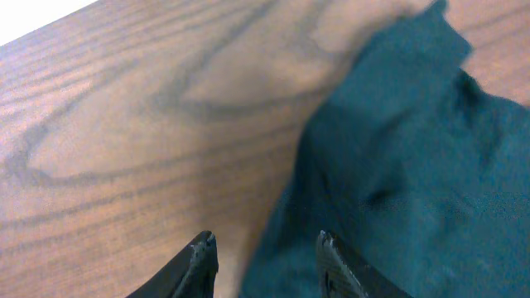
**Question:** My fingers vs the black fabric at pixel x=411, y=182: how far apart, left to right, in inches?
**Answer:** It comes to 2.7 in right.

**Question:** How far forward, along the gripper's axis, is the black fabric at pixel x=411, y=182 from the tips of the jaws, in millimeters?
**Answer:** Something like 38 mm.

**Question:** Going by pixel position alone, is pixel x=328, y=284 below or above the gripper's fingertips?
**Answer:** In the camera image, pixel x=328, y=284 is below the gripper's fingertips.

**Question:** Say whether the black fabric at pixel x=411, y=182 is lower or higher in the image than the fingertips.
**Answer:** In the image, the black fabric at pixel x=411, y=182 appears higher than the fingertips.

